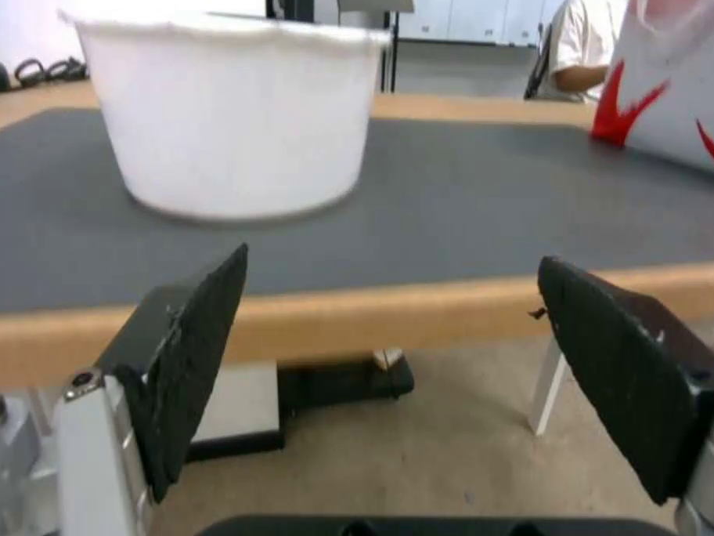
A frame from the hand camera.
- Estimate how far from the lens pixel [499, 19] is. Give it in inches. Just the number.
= 110.5
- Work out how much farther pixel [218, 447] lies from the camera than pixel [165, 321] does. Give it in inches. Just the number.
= 38.6
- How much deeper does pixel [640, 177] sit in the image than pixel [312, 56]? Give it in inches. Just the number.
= 7.7
